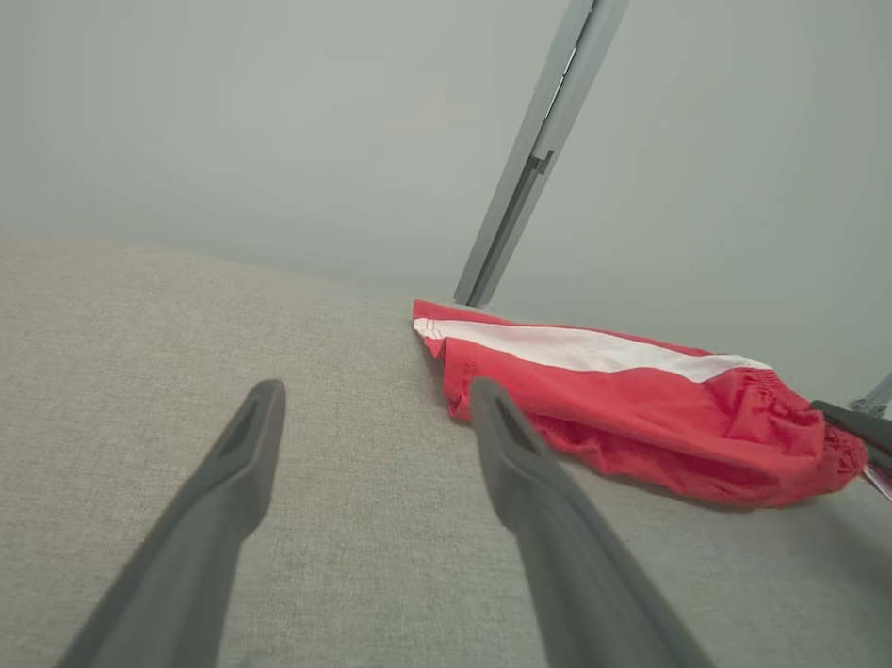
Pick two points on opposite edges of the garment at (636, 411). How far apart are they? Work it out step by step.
Real size ~ 27.7 cm
Edges: (444, 375), (866, 455)
Size in the image = sqrt((866 - 444)**2 + (455 - 375)**2) = 430 px
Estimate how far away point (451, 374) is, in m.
0.293
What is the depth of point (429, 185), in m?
0.651
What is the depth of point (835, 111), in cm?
64.1
